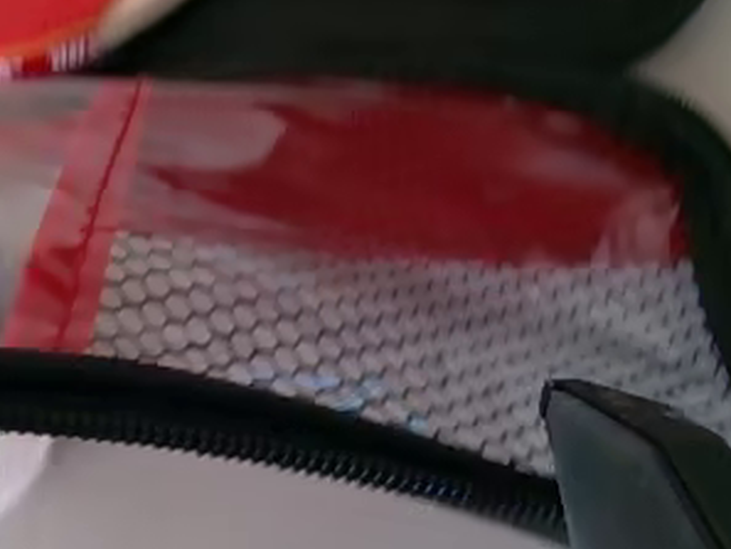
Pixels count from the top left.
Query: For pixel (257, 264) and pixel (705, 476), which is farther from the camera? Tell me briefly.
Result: Pixel (257, 264) is farther.
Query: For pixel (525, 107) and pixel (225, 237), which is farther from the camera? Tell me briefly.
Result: Pixel (525, 107) is farther.
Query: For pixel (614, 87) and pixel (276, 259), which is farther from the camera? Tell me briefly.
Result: Pixel (614, 87) is farther.
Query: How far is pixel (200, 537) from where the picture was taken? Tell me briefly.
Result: Roughly 16.3cm.
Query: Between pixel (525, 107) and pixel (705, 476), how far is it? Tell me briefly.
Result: Somewhere around 12.2cm.
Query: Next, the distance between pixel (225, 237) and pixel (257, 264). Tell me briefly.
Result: ~0.8cm
